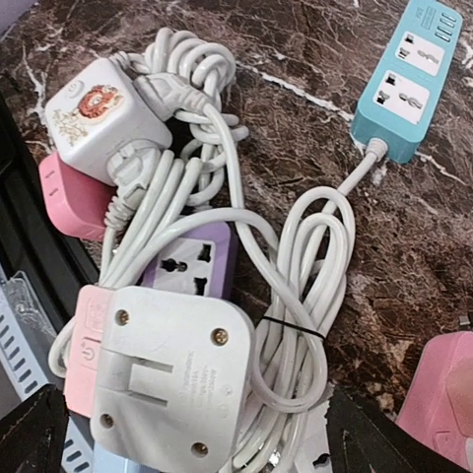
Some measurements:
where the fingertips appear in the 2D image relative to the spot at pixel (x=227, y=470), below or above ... above
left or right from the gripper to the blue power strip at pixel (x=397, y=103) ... right
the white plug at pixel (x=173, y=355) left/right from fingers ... 0.3 in left
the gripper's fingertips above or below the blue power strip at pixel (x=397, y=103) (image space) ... below
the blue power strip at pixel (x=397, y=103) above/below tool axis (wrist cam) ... 3.4 in up
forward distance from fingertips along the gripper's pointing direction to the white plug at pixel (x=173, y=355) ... 0.7 in
